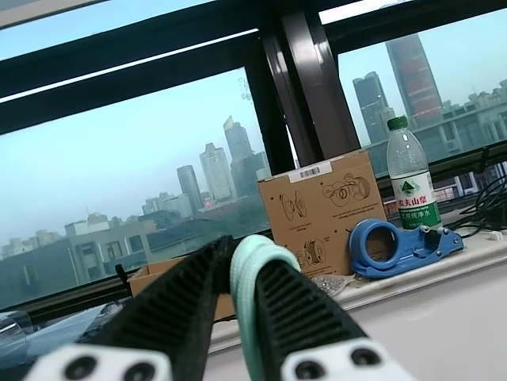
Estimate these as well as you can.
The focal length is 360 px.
Query: If you slide a sheet of paper up over the printed photo from its bottom edge, which of the plastic bottle seen at (407, 163) or the blue tape dispenser gets hidden first?
1: the blue tape dispenser 2: the plastic bottle
Result: 1
Query: In an unaltered print of this photo, which half, left or right, should you tell a friend to check for the blue tape dispenser?
1: right 2: left
Result: 1
